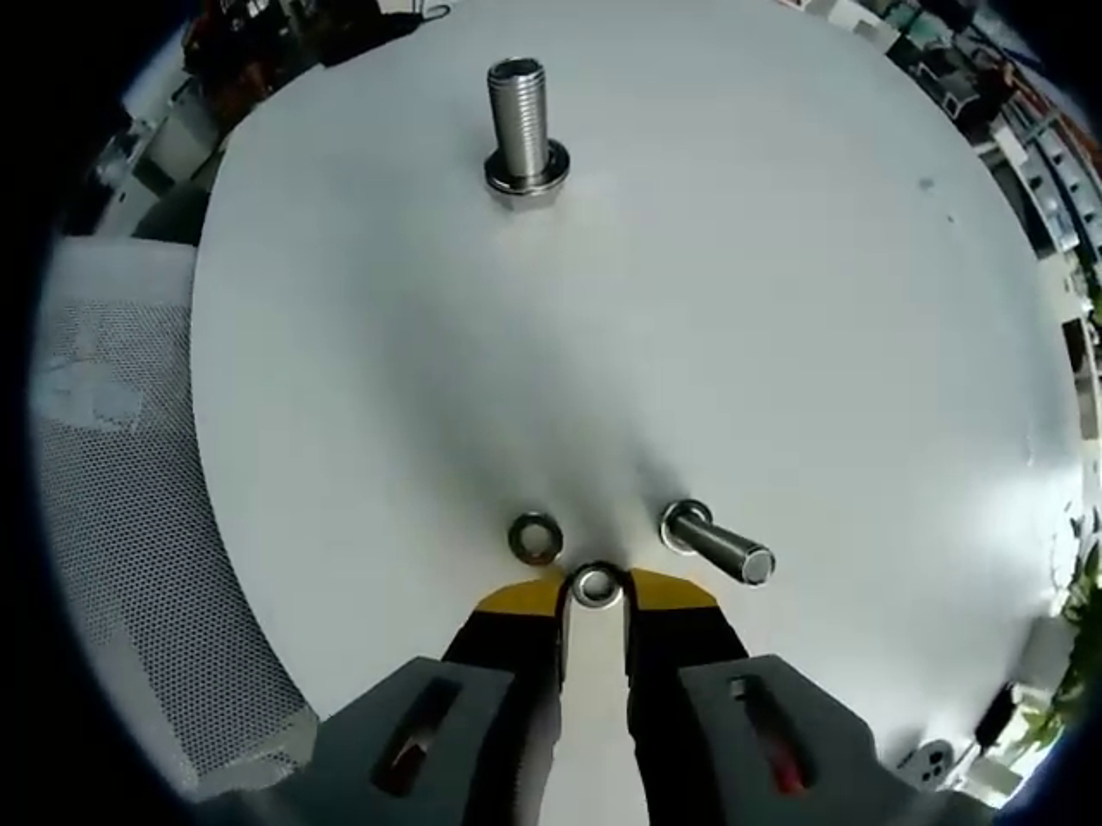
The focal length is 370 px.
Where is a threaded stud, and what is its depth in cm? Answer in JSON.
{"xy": [520, 124], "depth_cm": 9.2}
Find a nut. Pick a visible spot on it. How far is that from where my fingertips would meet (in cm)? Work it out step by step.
Where the fingertips would meet: pixel (609, 563), depth: about 12.8 cm
Nut: pixel (534, 537), depth: about 11.8 cm
Ahead = object depth - fingertip depth = 11.8 - 12.8 = -1.0 cm
Right of the fingertips: about -2.6 cm
Down from the fingertips: about -1.4 cm
Straight-line distance = sqrt(ahead^2 + right^2 + down^2) = sqrt((-1.0)^2 + (-2.6)^2 + (-1.4)^2) = 3.1 cm
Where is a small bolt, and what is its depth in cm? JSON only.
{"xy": [717, 542], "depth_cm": 7.9}
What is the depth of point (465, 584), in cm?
11.6
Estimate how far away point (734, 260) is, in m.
0.135
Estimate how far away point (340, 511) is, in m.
0.117
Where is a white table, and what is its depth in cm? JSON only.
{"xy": [775, 310], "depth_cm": 13.3}
